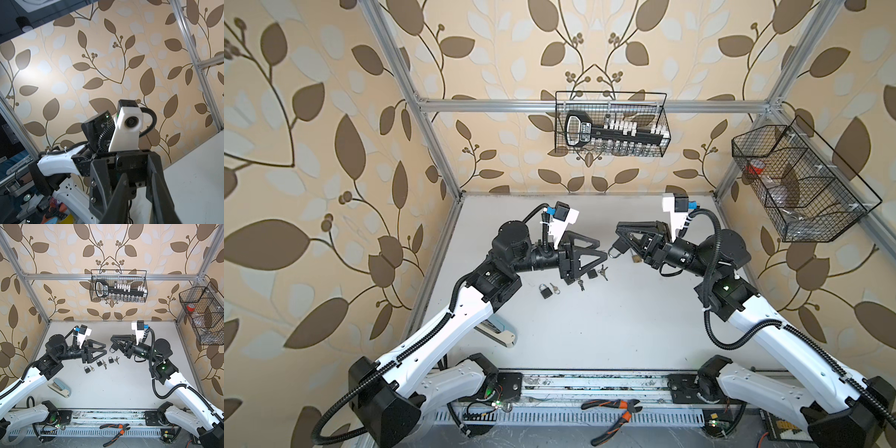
Query: What's the range from the camera to the surface at (x=153, y=96)?
A. 104.5cm
B. 50.9cm
C. 149.7cm
D. 73.0cm
Result: D. 73.0cm
Query: Determine the distance from the surface at (x=190, y=126) to the surface at (x=116, y=149).
A. 153.6cm
B. 72.6cm
C. 325.1cm
D. 687.9cm
Result: B. 72.6cm
Query: Judge whether the surface at (x=98, y=88) lies more than 100cm away from the camera.
A. No
B. Yes
Result: A. No
Query: For the surface at (x=143, y=159) and the surface at (x=160, y=56), which is farther from the camera?
A. the surface at (x=143, y=159)
B. the surface at (x=160, y=56)
Result: B. the surface at (x=160, y=56)
Query: Estimate depth: the surface at (x=116, y=149).
A. 22.4cm
B. 50.5cm
C. 33.6cm
Result: A. 22.4cm
Query: Tell me how far it is between the surface at (x=98, y=88) and the surface at (x=160, y=56).
A. 40.4cm
B. 19.4cm
C. 28.0cm
Result: A. 40.4cm
Query: Under 48cm from the camera, the surface at (x=88, y=43)?
A. Yes
B. No
Result: B. No
